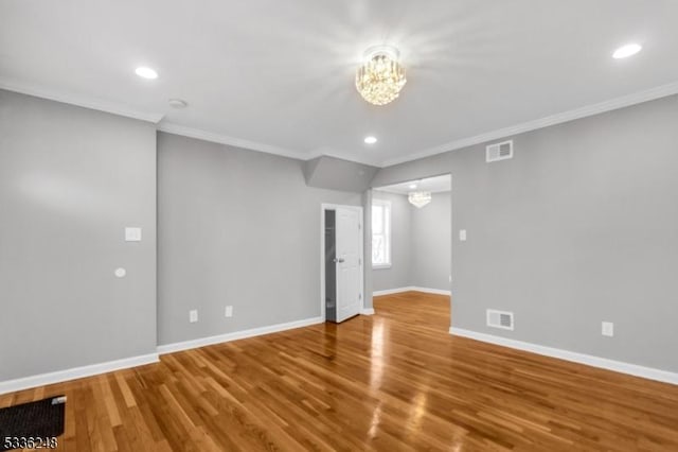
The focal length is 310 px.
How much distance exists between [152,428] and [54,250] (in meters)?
2.00

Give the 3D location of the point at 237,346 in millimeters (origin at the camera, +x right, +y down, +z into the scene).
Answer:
(-1318, 1567, 4094)

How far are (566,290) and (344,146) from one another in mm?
3415

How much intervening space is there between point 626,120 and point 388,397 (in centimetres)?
369

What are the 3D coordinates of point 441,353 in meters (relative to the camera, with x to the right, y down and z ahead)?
(1.24, 1.55, 3.81)

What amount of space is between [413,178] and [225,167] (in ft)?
9.88

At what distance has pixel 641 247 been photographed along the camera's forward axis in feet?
10.4

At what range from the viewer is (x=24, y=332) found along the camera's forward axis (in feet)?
9.46

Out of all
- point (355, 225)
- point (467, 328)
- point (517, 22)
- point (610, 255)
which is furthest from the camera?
point (355, 225)

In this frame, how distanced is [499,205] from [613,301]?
1.59 metres

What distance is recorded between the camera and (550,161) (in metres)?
3.77

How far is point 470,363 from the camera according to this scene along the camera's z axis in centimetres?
350

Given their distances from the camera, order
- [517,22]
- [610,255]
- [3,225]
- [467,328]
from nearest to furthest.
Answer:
[517,22] < [3,225] < [610,255] < [467,328]

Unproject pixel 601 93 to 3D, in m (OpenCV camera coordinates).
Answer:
(2.62, -1.32, 3.14)

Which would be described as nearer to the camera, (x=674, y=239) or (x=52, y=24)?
(x=52, y=24)

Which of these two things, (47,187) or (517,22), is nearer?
(517,22)

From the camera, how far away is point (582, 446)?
206 cm

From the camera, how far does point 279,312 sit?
15.9 ft

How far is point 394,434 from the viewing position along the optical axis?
7.16 ft

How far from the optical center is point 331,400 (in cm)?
265

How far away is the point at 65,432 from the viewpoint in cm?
223

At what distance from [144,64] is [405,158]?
3.93 m
